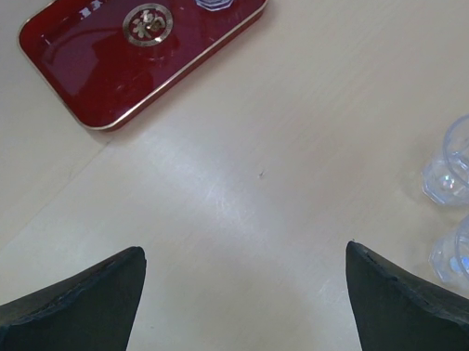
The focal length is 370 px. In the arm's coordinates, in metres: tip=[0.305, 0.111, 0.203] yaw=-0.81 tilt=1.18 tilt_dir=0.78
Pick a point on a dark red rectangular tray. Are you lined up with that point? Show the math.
Dark red rectangular tray: pixel (108, 68)
Where the gripper would land if lowered vertically: (264, 290)
Gap right in the picture ≈ -0.159 m
Gap up in the picture ≈ 0.229 m
Picture right, in the arm's axes = (cos(yaw), sin(yaw)) = (cos(-0.81), sin(-0.81)) = (0.689, -0.724)
Picture up, in the arm's axes = (-sin(yaw), cos(yaw)) = (0.724, 0.689)
Move = gap right × picture right + gap up × picture up = -0.159 × (0.689, -0.724) + 0.229 × (0.724, 0.689) = (0.056, 0.273) m
Target = tip + move = (0.305, 0.111) + (0.056, 0.273) = (0.361, 0.384) m
Distance to move = √(0.056² + 0.273²) = 0.279 m
Lined up (within 0.02 m)? 0.279 ≥ 0.02, so no
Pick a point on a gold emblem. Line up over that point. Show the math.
Gold emblem: pixel (149, 22)
Where the gripper would land if lowered vertically: (264, 290)
Gap right in the picture ≈ -0.118 m
Gap up in the picture ≈ 0.282 m
Picture right, in the arm's axes = (cos(yaw), sin(yaw)) = (cos(-0.81), sin(-0.81)) = (0.689, -0.724)
Picture up, in the arm's axes = (-sin(yaw), cos(yaw)) = (0.724, 0.689)
Move = gap right × picture right + gap up × picture up = -0.118 × (0.689, -0.724) + 0.282 × (0.724, 0.689) = (0.123, 0.280) m
Target = tip + move = (0.305, 0.111) + (0.123, 0.280) = (0.428, 0.391) m
Distance to move = √(0.123² + 0.280²) = 0.306 m
Lined up already (within 0.02 m)? 0.306 ≥ 0.02, so no
